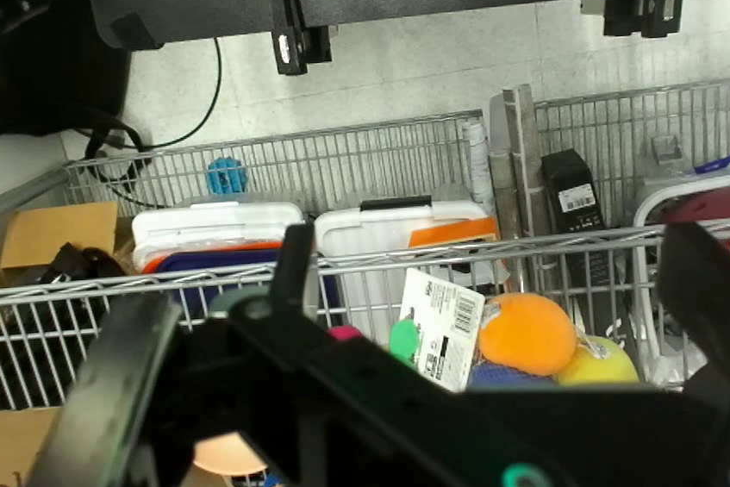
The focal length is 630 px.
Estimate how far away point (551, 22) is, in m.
1.20
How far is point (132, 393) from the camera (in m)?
0.09
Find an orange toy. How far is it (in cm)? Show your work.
Location: (527, 334)
Opposite edges: (484, 323), (575, 343)
Size in the image = sqrt((575 - 484)^2 + (343 - 323)^2) = 93 px
Actual size ≈ 7.7 cm
Depth = focal length * actual size / size in the image = 630 * 7.7 / 93 = 52.2 cm
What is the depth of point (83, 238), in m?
1.05
